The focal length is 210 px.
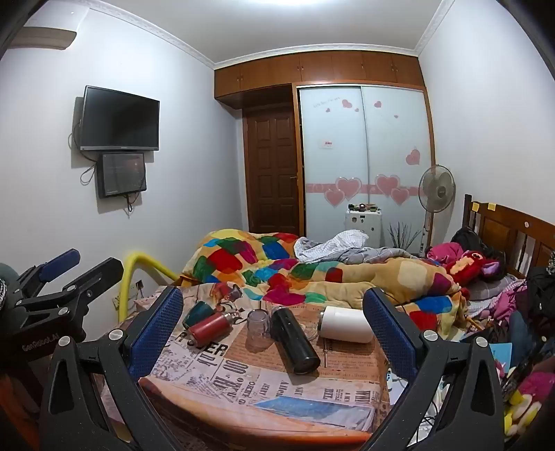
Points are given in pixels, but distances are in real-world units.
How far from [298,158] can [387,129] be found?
1.067 meters

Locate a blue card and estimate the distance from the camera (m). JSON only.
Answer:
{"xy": [312, 409], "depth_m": 0.299}

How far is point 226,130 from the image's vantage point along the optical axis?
270.1 centimetres

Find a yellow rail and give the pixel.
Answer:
(125,278)

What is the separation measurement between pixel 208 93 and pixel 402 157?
93.05 inches

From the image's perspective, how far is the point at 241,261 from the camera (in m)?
1.083

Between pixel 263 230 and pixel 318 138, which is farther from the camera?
pixel 263 230

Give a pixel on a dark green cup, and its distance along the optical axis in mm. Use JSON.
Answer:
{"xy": [197, 313], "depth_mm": 546}

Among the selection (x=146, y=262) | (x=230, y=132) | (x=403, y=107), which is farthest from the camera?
(x=230, y=132)

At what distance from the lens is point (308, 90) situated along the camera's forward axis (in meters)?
2.022

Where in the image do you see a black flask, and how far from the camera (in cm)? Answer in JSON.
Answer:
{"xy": [295, 341], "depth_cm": 42.8}

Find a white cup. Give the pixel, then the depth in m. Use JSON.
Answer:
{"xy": [344, 324], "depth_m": 0.446}

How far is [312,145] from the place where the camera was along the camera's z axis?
218.7 centimetres

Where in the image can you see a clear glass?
(258,326)

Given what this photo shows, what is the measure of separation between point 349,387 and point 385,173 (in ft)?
7.132

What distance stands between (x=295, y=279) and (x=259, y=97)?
97.02 inches

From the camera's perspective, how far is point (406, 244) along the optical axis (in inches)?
80.23

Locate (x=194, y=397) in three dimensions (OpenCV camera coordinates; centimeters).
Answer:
(-16.2, 35.7, 33.0)

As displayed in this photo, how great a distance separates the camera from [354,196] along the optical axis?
2.176m

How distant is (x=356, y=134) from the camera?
2002mm

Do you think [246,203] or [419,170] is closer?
[419,170]

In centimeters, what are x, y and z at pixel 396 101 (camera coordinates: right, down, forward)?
(137.2, -140.1, 173.4)

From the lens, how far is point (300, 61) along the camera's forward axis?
6.245 feet
